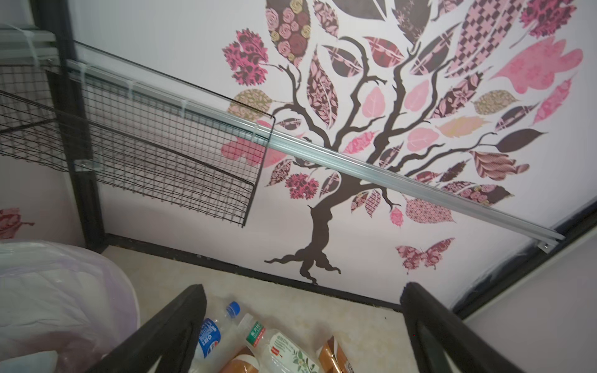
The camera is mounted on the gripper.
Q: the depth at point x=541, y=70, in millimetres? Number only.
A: 388
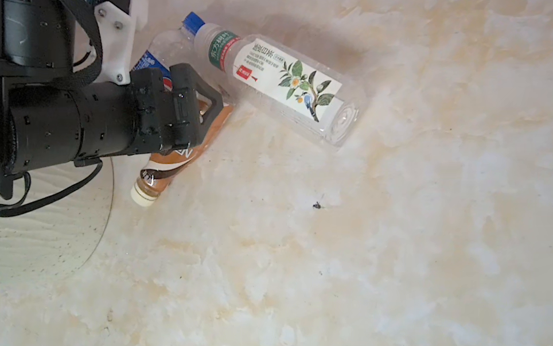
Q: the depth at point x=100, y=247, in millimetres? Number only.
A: 496
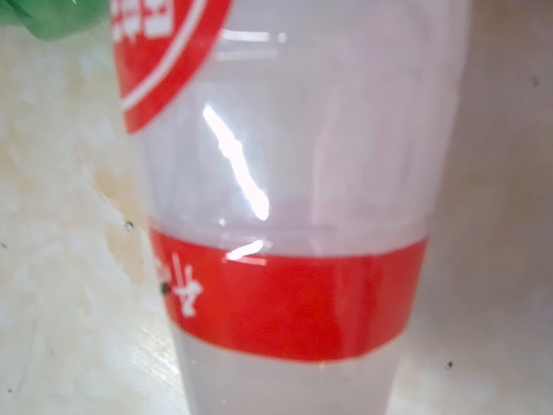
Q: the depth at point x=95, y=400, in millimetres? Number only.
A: 185
